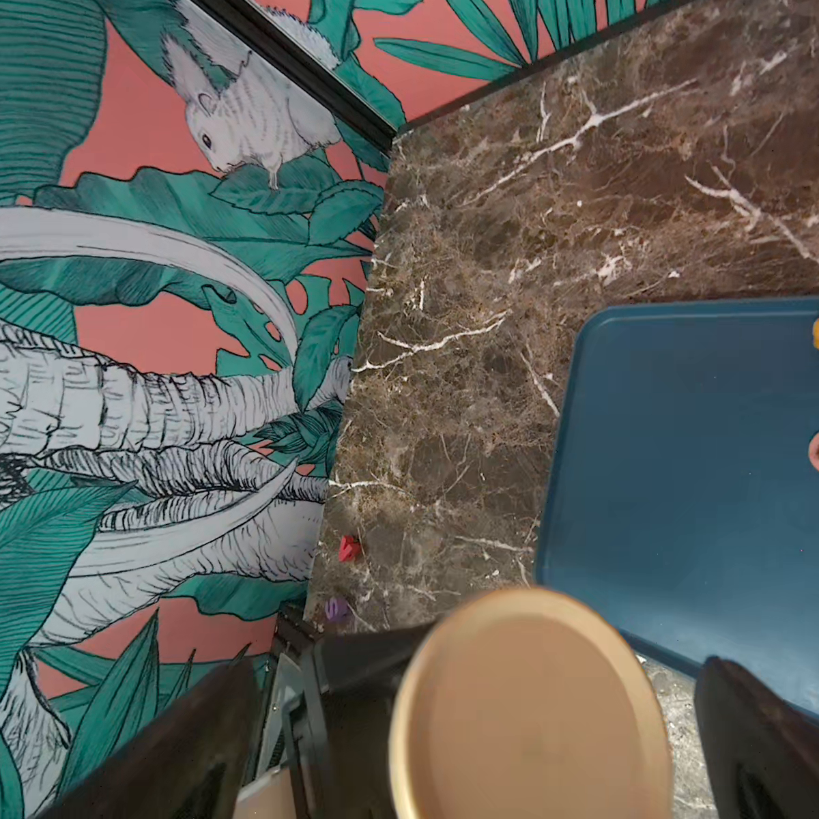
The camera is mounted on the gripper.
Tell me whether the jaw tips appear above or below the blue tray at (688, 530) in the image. below
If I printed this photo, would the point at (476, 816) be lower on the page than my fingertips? yes
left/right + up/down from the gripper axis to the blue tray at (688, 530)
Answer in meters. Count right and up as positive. [0.170, -0.146]
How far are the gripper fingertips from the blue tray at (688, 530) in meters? 0.319
